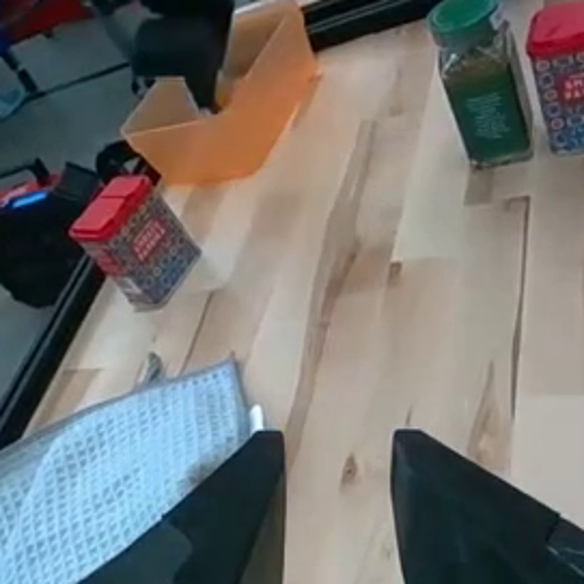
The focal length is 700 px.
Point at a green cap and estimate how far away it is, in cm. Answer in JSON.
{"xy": [464, 16], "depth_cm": 41.6}
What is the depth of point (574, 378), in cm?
35.4
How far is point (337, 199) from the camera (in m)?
0.54
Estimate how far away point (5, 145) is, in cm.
387.0
